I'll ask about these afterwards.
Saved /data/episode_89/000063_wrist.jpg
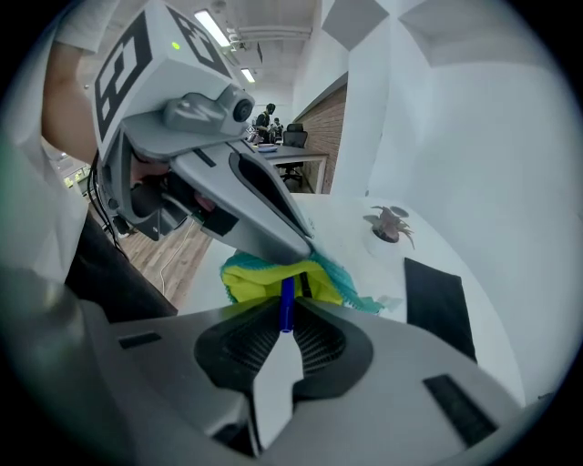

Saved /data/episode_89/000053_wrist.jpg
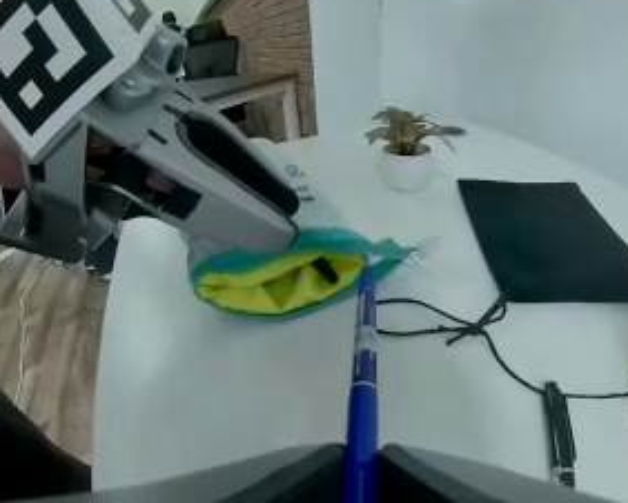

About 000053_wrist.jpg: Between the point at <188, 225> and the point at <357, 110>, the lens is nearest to the point at <188, 225>.
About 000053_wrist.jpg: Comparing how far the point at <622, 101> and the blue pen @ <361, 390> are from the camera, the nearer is the blue pen @ <361, 390>.
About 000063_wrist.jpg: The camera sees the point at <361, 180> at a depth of 55 cm.
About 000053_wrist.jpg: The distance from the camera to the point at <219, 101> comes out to 139 cm.
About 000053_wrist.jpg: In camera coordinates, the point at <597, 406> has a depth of 13 cm.
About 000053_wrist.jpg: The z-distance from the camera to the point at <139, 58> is 16 cm.
